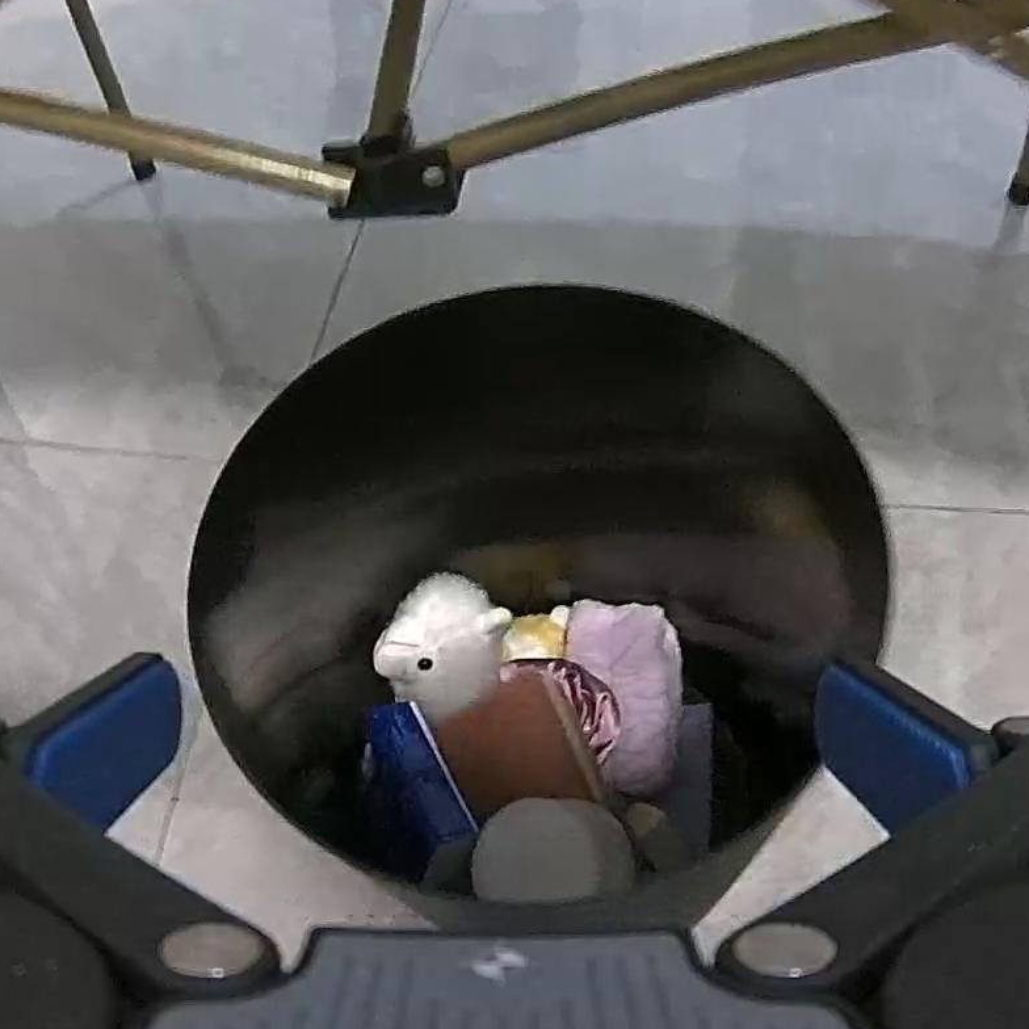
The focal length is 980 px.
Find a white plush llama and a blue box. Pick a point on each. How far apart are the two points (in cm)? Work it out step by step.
White plush llama: at (436, 643), depth ≈ 44.3 cm
Blue box: at (407, 778), depth ≈ 41.0 cm
Offset in the image plane ≈ 5.6 cm
Depth offset = 44.3 − 41.0 = 3.3 cm
Distance = √(offset in the image plane² + depth offset²) = √(5.6² + 3.3²) = 6.5 cm
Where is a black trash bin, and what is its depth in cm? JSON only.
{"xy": [251, 537], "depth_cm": 34.0}
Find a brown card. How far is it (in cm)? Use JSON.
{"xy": [517, 739], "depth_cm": 41.3}
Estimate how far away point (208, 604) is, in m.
0.303
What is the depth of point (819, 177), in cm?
80.3
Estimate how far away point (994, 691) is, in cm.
51.7
